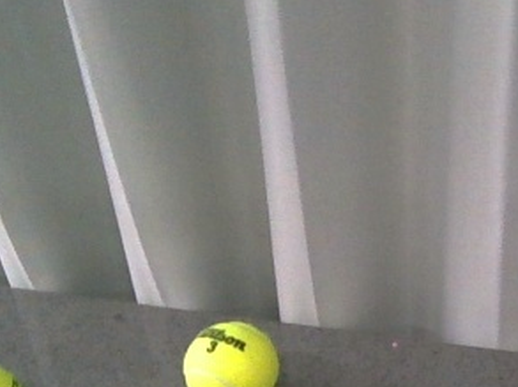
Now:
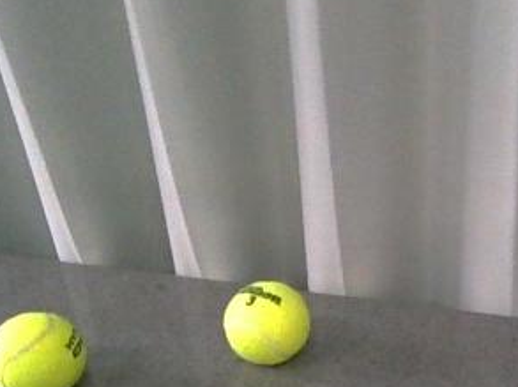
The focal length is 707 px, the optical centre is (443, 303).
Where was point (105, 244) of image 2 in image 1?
[58, 268]
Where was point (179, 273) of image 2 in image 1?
[139, 300]
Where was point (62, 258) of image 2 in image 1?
[13, 284]
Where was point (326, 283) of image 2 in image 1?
[298, 313]
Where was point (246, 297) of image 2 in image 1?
[207, 343]
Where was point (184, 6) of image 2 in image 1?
[131, 15]
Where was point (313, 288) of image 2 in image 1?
[285, 319]
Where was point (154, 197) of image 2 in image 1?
[109, 219]
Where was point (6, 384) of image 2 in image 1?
out of view
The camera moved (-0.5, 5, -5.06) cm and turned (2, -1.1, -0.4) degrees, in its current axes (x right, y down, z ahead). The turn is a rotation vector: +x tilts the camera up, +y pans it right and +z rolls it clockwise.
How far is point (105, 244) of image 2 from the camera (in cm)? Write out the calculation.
In image 1: (58, 268)
Lens distortion: small
Corrected for the turn = (58, 268) rotated by (-2, 1.1, 0.4) degrees = (76, 290)
Shift in y = 290 - 244 = 46 px
Pixels from centre = 290 - 303 = -13 px
Depth = (focal length * move down - pixels from centre * move ahead) / shift = (707 * 5 - (-13) * (-5.06)) / 46 = (3535 - 65.78) / 46 = 3469.22 / 46 = 75.4 cm
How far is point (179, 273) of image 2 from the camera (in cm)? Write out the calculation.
In image 1: (139, 300)
Lens distortion: small
Corrected for the turn = (139, 300) rotated by (-2, 1.1, 0.4) degrees = (155, 323)
Shift in y = 323 - 273 = 50 px
Pixels from centre = 323 - 303 = 20 px
Depth = (focal length * move down - pixels from centre * move ahead) / shift = (707 * 5 - 20 * (-5.06)) / 50 = (3535 - (-101.2)) / 50 = 3636.2 / 50 = 72.7 cm
